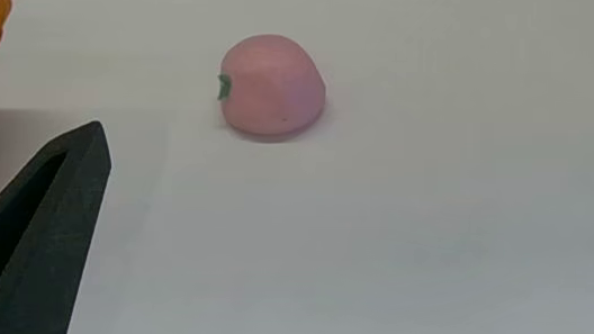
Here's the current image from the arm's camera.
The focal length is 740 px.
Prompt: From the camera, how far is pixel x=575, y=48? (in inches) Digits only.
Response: 20.3

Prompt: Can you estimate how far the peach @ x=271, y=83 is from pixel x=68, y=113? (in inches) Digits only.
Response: 5.2

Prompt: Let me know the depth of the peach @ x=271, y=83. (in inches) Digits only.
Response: 16.9

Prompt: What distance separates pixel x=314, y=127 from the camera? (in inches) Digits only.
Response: 17.5

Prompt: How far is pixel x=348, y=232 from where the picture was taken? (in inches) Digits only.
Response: 14.9

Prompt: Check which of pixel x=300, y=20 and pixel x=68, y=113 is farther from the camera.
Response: pixel x=300, y=20

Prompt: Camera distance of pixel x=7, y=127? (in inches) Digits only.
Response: 17.4

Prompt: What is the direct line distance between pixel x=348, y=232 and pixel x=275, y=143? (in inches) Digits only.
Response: 3.2

